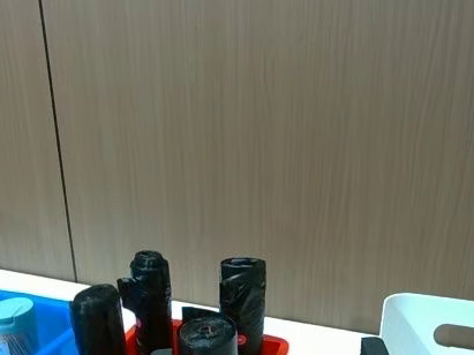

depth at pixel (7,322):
49.3 cm
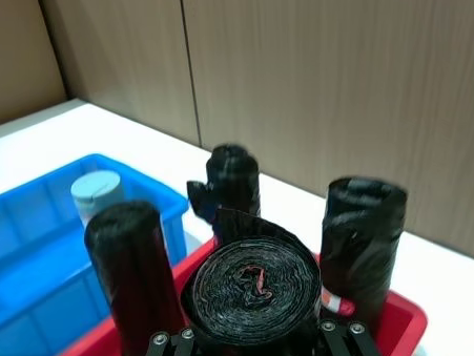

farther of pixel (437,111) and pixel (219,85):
pixel (219,85)
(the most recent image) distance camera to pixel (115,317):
25.3 cm
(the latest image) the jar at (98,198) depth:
40.2 cm
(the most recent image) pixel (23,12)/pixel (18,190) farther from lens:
pixel (23,12)
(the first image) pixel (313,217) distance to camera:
58.1 cm
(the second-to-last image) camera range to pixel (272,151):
58.1 cm
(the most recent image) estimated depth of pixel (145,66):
63.5 cm
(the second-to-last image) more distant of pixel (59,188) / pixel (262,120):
pixel (59,188)
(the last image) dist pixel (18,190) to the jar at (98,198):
10.5 cm
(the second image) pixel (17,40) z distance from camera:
74.7 cm
